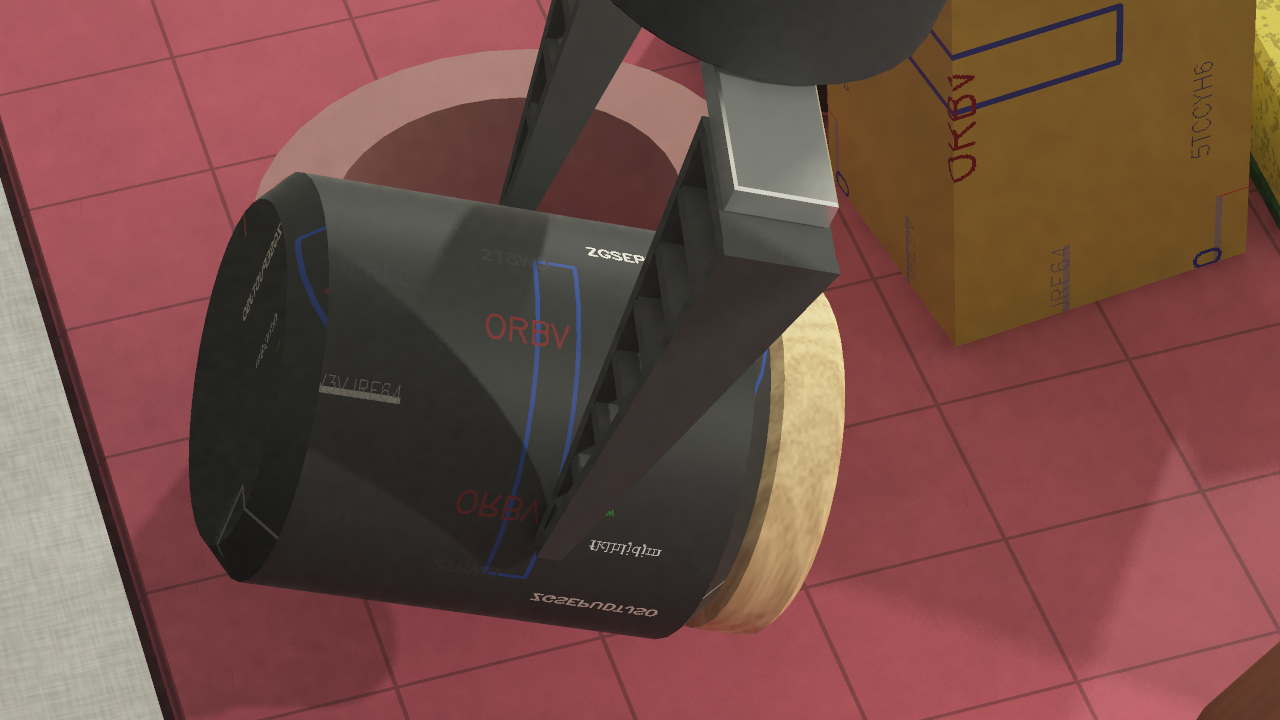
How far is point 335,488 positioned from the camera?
2.854 feet

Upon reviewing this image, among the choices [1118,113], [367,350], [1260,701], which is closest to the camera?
[1260,701]

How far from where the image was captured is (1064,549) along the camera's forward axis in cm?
101.7

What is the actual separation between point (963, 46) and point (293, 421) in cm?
20.8

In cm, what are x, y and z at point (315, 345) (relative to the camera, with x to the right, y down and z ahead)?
(-5.8, -0.3, 86.5)

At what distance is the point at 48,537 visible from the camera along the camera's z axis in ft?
6.946

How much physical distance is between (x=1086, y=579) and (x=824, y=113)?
160 millimetres

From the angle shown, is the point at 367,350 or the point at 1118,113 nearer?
the point at 367,350

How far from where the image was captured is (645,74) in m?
1.066

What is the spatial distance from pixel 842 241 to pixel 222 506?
0.794 ft

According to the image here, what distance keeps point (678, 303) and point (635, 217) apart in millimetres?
259

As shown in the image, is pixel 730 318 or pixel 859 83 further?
pixel 859 83

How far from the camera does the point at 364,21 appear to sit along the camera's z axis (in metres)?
1.164

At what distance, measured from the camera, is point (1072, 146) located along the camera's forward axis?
104.1 cm

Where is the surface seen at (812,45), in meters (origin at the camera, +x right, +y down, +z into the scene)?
(0.029, -0.052, 0.800)

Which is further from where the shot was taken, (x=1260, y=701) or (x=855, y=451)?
(x=855, y=451)

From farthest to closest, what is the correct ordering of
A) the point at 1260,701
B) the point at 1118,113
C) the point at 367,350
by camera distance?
1. the point at 1118,113
2. the point at 367,350
3. the point at 1260,701

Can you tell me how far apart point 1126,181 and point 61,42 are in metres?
0.272

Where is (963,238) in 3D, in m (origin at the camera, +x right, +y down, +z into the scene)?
(0.070, -0.026, 1.045)

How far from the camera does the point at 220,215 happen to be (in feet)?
3.651

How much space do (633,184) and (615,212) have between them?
0.012 metres

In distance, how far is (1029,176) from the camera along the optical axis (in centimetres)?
104.1

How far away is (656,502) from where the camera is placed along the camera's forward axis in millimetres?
887
